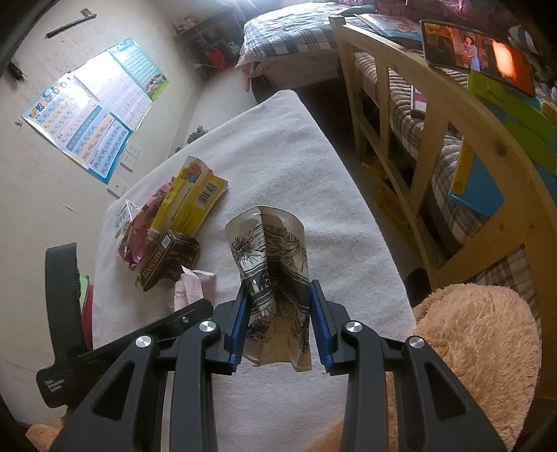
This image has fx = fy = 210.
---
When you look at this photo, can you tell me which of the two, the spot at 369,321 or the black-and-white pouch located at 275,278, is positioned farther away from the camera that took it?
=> The spot at 369,321
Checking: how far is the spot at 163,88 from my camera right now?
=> 1.191 metres
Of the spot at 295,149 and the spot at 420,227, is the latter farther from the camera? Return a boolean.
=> True
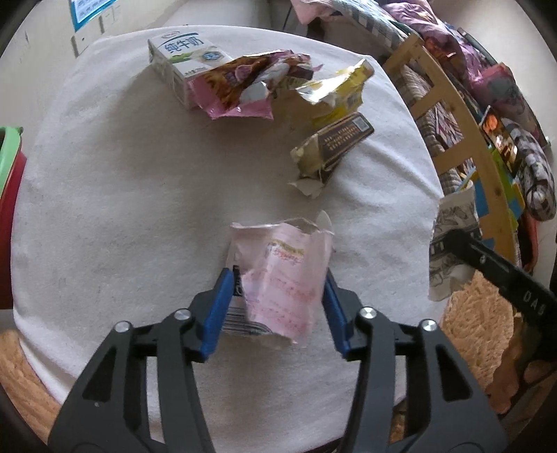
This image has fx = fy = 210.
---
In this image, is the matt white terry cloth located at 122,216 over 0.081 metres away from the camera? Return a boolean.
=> True
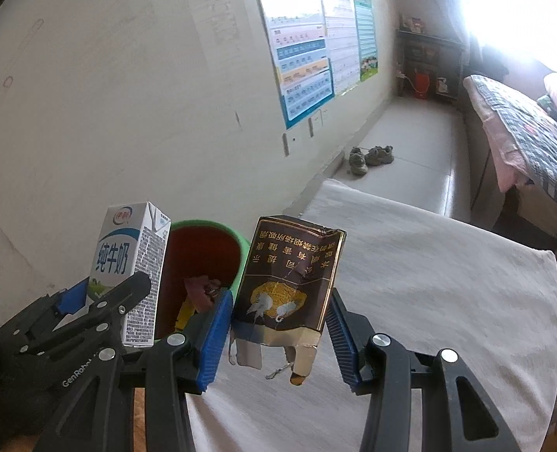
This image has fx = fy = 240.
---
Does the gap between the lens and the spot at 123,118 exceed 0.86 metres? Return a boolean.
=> False
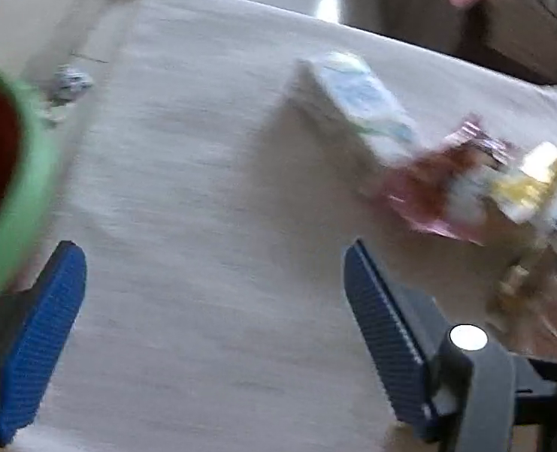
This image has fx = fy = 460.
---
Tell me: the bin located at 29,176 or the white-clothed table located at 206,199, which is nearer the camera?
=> The bin
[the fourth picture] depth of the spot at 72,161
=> 0.277 metres
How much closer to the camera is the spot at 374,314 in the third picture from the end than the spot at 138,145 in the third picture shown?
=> 0.334 metres
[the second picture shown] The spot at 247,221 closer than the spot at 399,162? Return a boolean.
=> True
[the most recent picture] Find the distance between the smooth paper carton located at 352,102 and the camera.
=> 0.322 metres
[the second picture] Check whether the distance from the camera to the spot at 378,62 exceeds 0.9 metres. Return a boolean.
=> False
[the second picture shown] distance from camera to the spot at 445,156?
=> 0.362 metres
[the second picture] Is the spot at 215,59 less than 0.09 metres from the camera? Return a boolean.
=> False
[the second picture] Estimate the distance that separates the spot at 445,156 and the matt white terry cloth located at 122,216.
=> 0.567 metres
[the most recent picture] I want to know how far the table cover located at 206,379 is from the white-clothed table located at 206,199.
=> 0.116 metres
